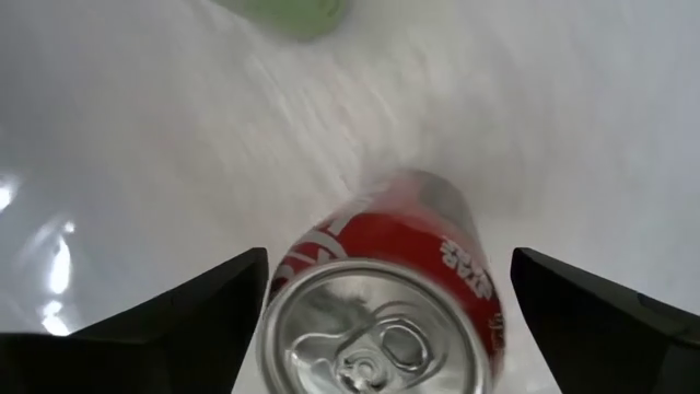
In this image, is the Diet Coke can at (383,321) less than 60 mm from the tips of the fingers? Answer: yes
